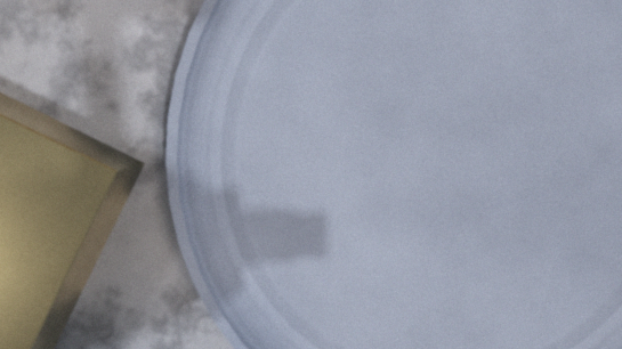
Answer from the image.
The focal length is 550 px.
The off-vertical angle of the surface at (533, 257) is 90°.
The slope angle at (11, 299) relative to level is 0°.
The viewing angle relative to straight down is 9°.
